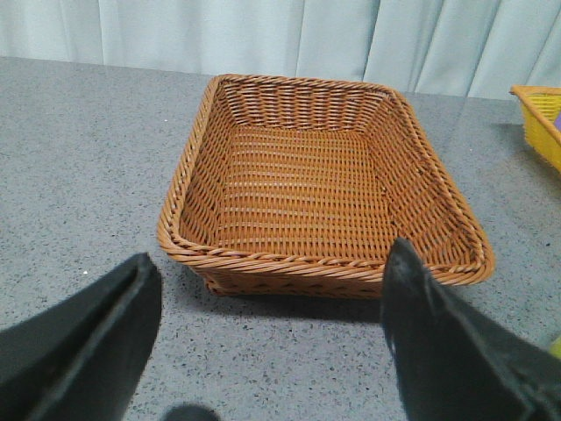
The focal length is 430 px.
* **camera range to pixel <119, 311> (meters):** 0.086
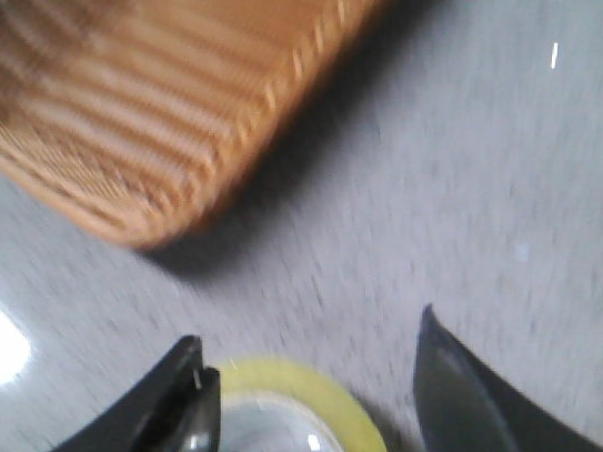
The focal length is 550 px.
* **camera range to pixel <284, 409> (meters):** 0.234
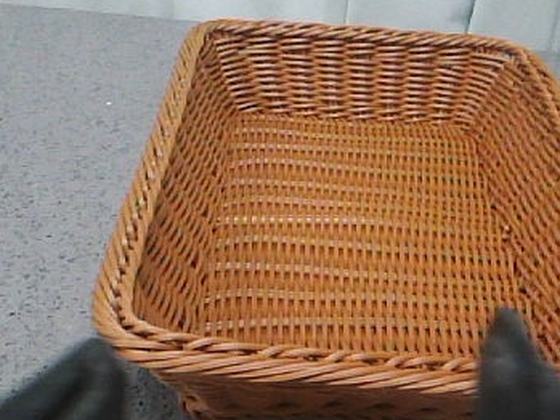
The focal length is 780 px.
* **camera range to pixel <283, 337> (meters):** 0.378
